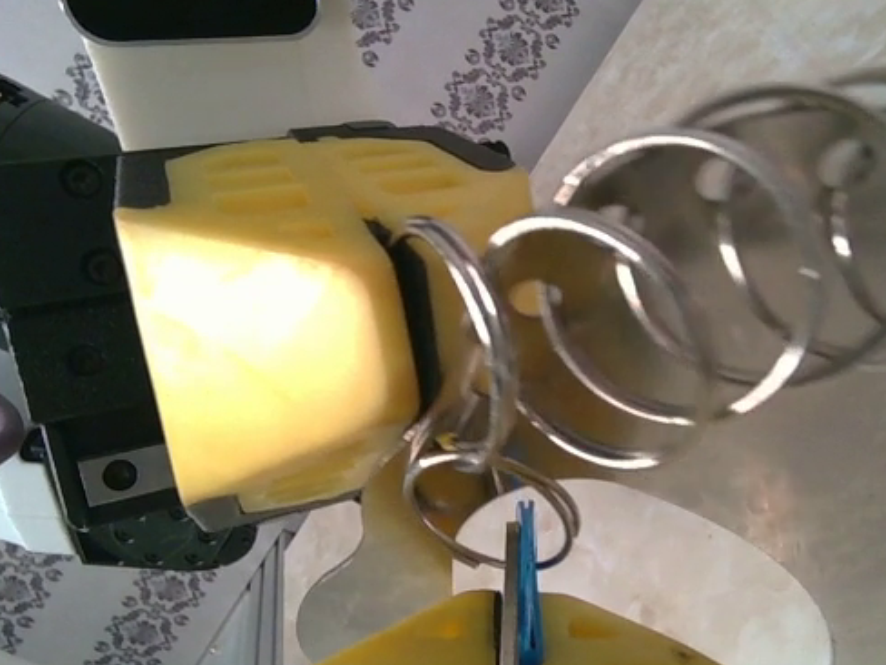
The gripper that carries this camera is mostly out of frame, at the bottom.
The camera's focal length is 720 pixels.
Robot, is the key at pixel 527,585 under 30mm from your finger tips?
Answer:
Yes.
